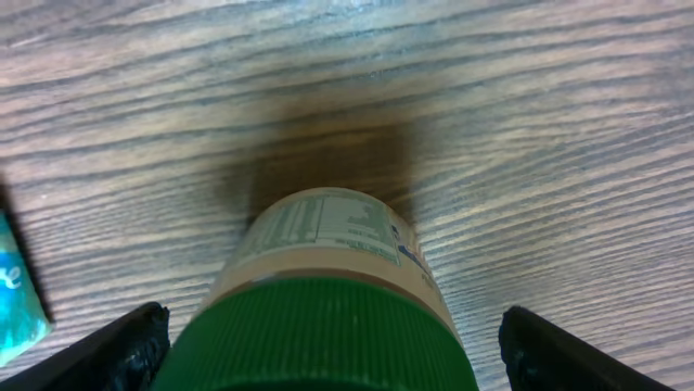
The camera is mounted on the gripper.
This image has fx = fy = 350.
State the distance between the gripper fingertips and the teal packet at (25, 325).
My estimate: 12.3 centimeters.
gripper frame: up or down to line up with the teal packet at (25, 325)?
Go down.
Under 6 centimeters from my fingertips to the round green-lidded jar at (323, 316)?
Yes
